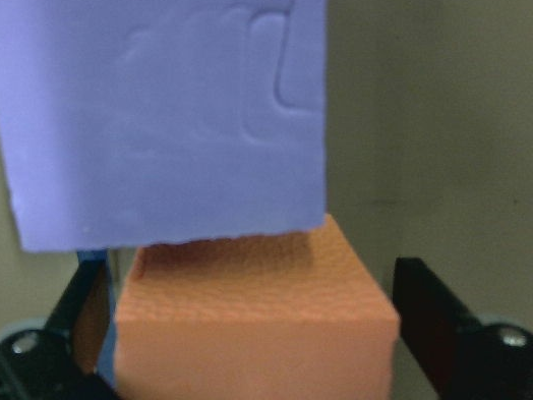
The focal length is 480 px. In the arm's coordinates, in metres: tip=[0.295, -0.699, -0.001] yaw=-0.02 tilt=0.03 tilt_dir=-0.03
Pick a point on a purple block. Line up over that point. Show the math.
Purple block: at (157, 74)
Going straight down, the gripper lands at: (250, 269)
Gap right in the picture ≈ -0.020 m
Gap up in the picture ≈ 0.068 m
Picture right, in the arm's axes = (cos(yaw), sin(yaw)) = (cos(-0.02), sin(-0.02)) = (1.000, -0.020)
Picture up, in the arm's axes = (-sin(yaw), cos(yaw)) = (0.020, 1.000)
Move = gap right · picture right + gap up · picture up = -0.020 · (1.000, -0.020) + 0.068 · (0.020, 1.000) = (-0.019, 0.068) m
New position = tip + move = (0.295, -0.699) + (-0.019, 0.068) = (0.276, -0.631) m
Distance to move = √((-0.019)² + 0.068²) = 0.071 m
Lined up before the move (within 0.02 m)? 0.071 ≥ 0.02, so no
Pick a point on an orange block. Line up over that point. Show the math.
Orange block: at (253, 318)
Going straight down, the gripper lands at: (250, 269)
Gap right in the picture ≈ -0.003 m
Gap up in the picture ≈ 0.018 m (measured in the arm's xy plane; from this camera angle, the point appears below the landing spot)
Picture right, in the arm's axes = (cos(yaw), sin(yaw)) = (cos(-0.02), sin(-0.02)) = (1.000, -0.020)
Picture up, in the arm's axes = (-sin(yaw), cos(yaw)) = (0.020, 1.000)
Move = gap right · picture right + gap up · picture up = -0.003 · (1.000, -0.020) + 0.018 · (0.020, 1.000) = (-0.003, 0.018) m
New position = tip + move = (0.295, -0.699) + (-0.003, 0.018) = (0.292, -0.681) m
Distance to move = √((-0.003)² + 0.018²) = 0.018 m
Lined up before the move (within 0.02 m)? 0.018 < 0.02, so yes
